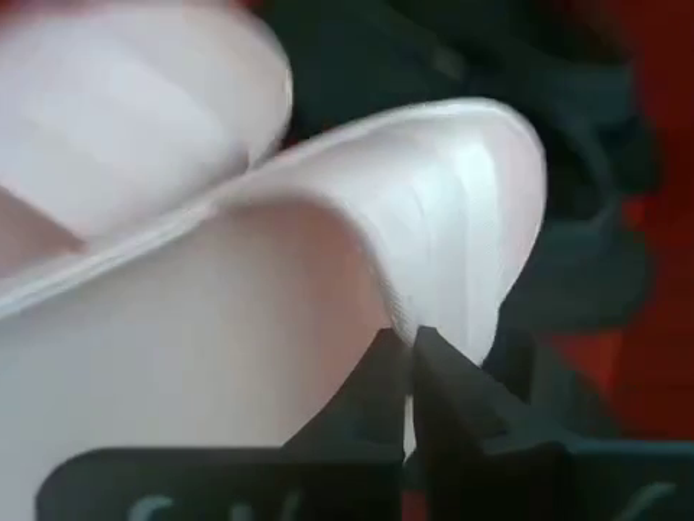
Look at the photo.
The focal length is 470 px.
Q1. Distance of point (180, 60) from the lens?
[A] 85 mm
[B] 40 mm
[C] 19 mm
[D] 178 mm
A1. [D] 178 mm

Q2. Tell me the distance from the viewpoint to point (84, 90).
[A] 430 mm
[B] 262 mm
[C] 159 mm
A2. [C] 159 mm

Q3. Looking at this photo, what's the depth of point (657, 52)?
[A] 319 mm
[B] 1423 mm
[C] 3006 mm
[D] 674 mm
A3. [A] 319 mm

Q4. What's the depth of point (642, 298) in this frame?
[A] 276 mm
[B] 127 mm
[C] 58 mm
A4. [A] 276 mm

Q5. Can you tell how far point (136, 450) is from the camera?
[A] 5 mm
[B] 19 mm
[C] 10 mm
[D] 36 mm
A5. [D] 36 mm

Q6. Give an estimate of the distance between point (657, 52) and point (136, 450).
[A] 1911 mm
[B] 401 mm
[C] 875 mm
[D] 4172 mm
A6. [B] 401 mm

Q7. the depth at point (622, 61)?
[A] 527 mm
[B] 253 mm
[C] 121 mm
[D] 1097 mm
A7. [B] 253 mm

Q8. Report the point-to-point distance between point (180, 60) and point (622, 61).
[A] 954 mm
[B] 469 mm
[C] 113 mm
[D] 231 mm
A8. [D] 231 mm

